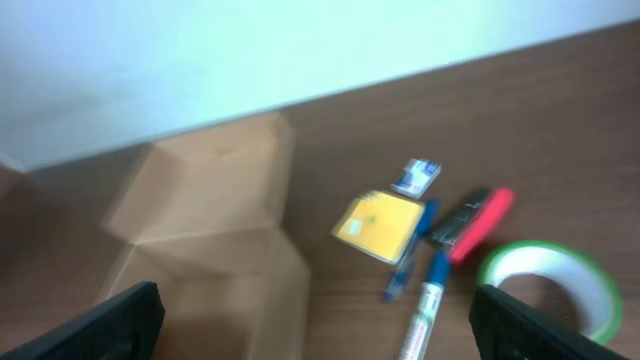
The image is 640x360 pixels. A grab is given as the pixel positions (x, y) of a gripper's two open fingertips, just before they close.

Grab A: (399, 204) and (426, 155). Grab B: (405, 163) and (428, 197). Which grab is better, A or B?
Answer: B

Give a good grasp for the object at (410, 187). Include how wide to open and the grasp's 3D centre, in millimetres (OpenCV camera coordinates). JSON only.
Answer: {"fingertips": [[407, 162], [425, 199]], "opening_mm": 67, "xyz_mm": [129, 1, 424]}

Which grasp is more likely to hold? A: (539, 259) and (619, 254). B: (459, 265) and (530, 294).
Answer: B

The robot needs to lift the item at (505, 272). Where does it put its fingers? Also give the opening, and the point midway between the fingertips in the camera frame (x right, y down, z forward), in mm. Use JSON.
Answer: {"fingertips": [[543, 293], [564, 245]], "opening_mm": 53, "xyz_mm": [214, 81, 289]}

